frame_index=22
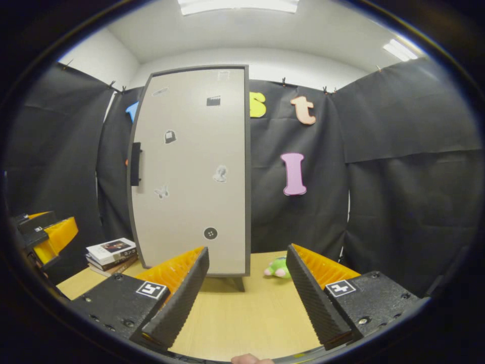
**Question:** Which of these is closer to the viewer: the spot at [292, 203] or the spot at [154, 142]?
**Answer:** The spot at [154, 142]

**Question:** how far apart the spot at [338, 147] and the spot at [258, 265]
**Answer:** 99.9cm

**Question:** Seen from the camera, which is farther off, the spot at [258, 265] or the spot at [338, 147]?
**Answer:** The spot at [338, 147]

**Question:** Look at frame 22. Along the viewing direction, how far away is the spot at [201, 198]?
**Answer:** 44.7cm

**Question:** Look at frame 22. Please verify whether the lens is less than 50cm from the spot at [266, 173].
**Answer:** No

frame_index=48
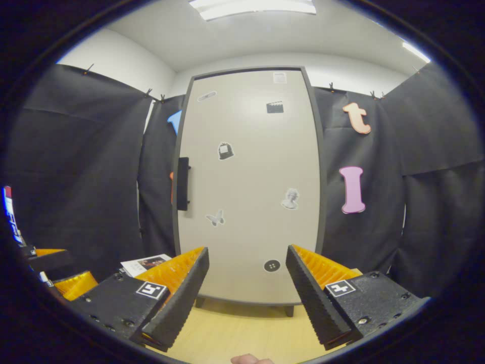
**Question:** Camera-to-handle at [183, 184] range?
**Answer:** 38.0cm

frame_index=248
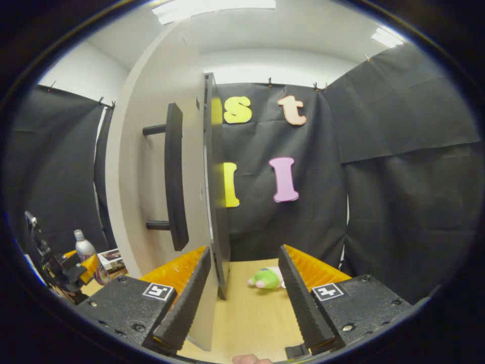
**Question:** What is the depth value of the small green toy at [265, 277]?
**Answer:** 53.3cm

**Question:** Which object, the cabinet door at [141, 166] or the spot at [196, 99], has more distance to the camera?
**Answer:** The spot at [196, 99]

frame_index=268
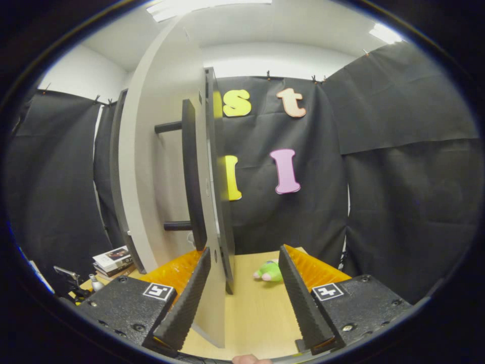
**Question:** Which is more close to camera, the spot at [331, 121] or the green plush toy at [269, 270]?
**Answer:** The green plush toy at [269, 270]

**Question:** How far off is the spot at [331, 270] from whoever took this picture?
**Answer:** 8.3cm

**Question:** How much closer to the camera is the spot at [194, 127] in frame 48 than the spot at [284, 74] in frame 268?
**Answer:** 56.4cm

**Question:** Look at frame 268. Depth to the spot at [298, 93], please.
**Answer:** 96.1cm

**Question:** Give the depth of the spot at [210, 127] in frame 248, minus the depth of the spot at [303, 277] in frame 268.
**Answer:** 36.7cm

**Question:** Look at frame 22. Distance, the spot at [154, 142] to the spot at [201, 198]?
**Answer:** 24.6cm

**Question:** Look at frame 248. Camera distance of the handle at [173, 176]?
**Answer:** 12.4cm

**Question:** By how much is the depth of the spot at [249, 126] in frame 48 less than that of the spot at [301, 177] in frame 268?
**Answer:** 58.2cm

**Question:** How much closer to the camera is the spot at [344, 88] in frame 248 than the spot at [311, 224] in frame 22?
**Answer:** 35.5cm

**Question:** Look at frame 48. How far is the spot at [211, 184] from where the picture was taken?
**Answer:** 39.3cm

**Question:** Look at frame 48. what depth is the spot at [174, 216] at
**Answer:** 40.7cm

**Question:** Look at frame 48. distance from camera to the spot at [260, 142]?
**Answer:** 37.7cm

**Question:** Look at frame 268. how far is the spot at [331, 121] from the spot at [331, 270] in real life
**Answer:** 115.0cm

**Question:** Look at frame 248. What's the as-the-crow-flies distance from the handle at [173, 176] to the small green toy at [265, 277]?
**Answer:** 61.4cm

